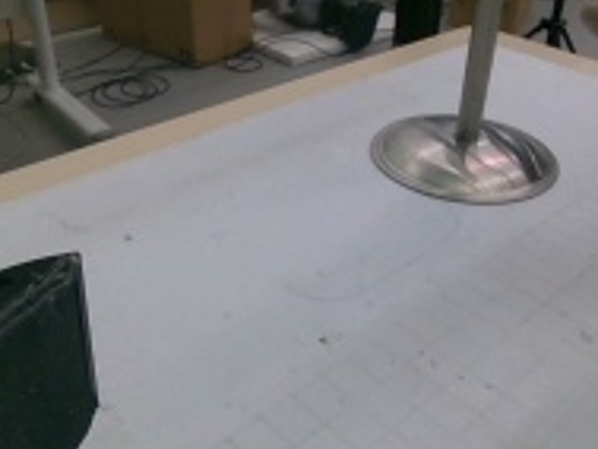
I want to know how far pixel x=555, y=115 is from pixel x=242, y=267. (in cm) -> 36.1 centimetres
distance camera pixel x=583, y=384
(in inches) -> 13.5 inches
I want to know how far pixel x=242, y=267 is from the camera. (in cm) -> 42.4 centimetres
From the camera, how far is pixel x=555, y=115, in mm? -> 625 millimetres
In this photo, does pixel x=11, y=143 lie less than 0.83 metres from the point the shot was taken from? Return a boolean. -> false
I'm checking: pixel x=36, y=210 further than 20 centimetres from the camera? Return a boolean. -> true
